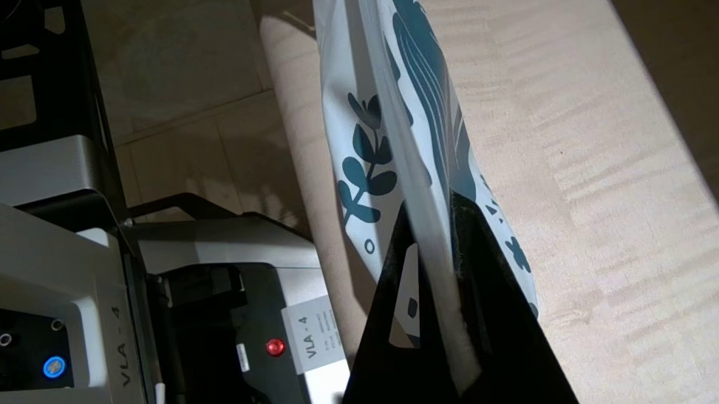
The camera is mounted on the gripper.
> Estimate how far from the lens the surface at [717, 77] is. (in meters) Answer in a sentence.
The distance from the camera to the surface at [717, 77] is 0.264 meters.
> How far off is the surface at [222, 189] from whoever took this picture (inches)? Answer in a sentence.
The surface at [222, 189] lies at roughly 41.6 inches from the camera.
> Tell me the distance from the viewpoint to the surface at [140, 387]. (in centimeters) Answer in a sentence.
The distance between the lens and the surface at [140, 387] is 37.2 centimeters.
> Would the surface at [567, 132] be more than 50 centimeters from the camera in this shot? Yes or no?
no
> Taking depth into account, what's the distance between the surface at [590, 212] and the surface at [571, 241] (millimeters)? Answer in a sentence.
A straight line from the surface at [590, 212] to the surface at [571, 241] would be 19 millimeters long.
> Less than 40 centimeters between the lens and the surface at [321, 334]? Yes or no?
no
